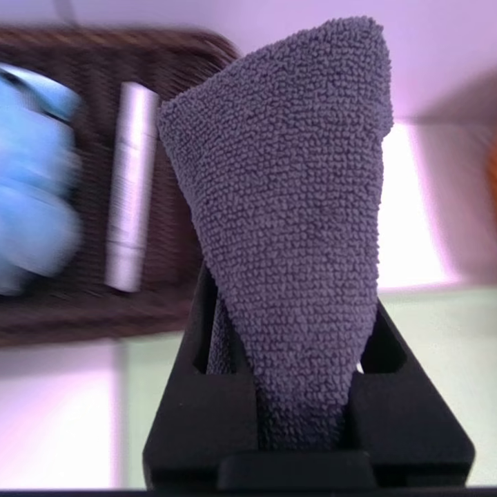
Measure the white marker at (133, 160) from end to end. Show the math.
Real size ≈ 14.9 cm
Edges: (121, 290), (141, 85)
Size in pixels = √((141 - 121)² + (290 - 85)²) = 206 px
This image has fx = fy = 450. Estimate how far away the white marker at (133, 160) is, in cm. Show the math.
Distance = focal length · real size / size in pixels = 450 · 14.9 / 206 = 32.5 cm
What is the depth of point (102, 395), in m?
0.322
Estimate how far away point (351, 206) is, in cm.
7.9
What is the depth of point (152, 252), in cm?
34.7
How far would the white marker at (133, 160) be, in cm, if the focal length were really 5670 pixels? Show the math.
Distance = focal length · real size / size in pixels = 5670 · 14.9 / 206 = 410.1 cm
